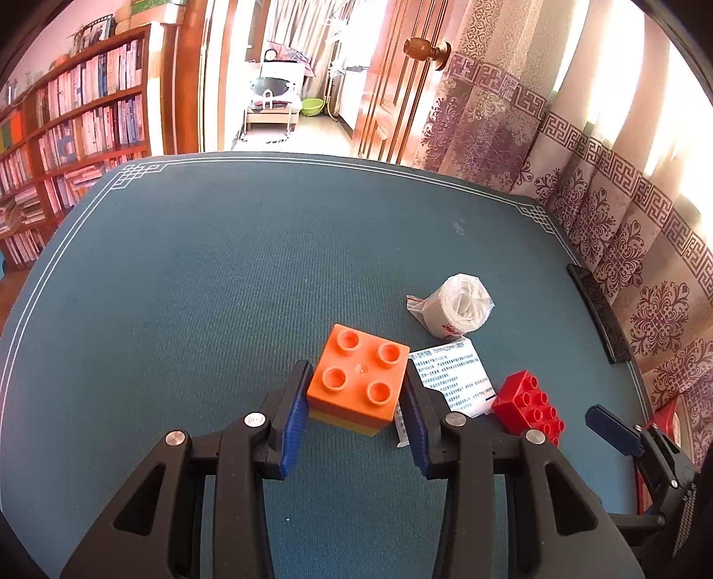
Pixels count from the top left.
nearest pick (the point at (211,197), the yellow brick @ (343,423)) - the yellow brick @ (343,423)
more distant of the point at (354,516) / the point at (206,201) - the point at (206,201)
the point at (155,414) vs the orange brick @ (359,379) farther - the point at (155,414)
